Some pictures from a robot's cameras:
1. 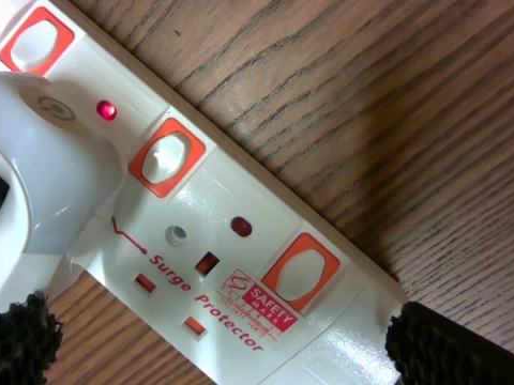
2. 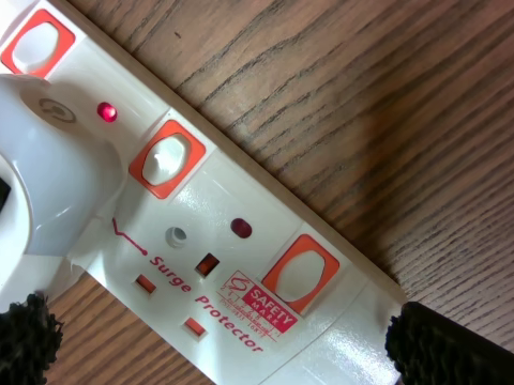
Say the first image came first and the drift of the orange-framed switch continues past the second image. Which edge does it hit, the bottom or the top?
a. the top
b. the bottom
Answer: b. the bottom
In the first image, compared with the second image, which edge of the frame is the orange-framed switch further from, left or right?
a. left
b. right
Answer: b. right
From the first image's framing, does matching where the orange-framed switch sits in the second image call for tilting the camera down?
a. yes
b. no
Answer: b. no
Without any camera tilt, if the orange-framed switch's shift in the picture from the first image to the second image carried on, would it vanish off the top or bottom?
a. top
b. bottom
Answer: b. bottom
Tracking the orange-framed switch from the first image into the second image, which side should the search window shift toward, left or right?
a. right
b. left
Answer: a. right
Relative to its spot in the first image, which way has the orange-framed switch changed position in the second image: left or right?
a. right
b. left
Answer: a. right
